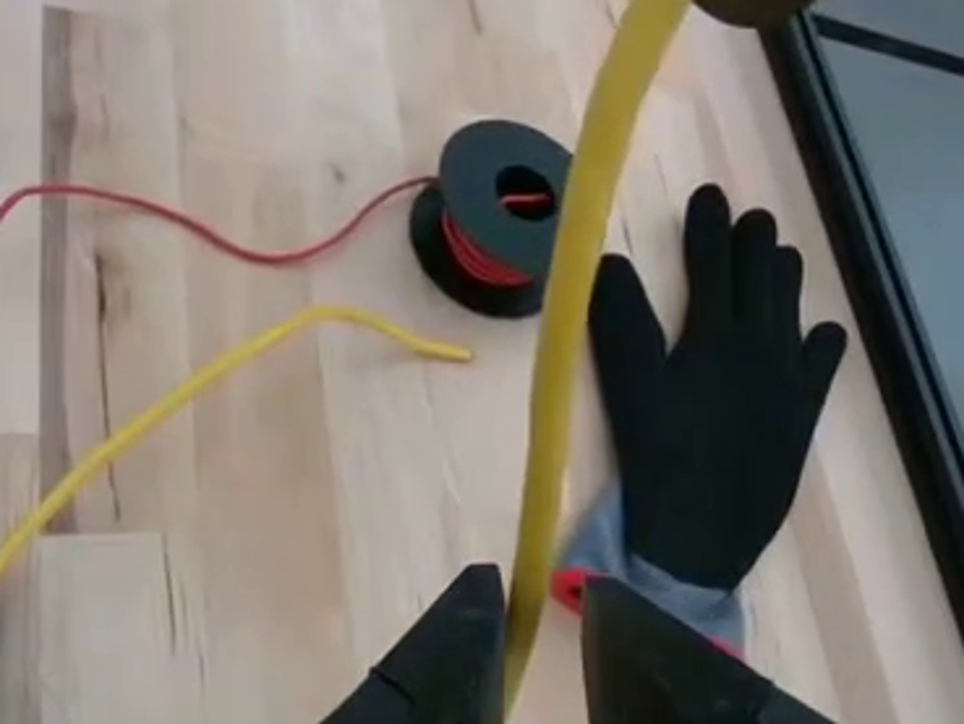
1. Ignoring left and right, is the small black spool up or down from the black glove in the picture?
up
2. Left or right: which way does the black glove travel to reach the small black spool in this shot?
left
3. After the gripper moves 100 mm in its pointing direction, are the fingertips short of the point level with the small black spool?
yep
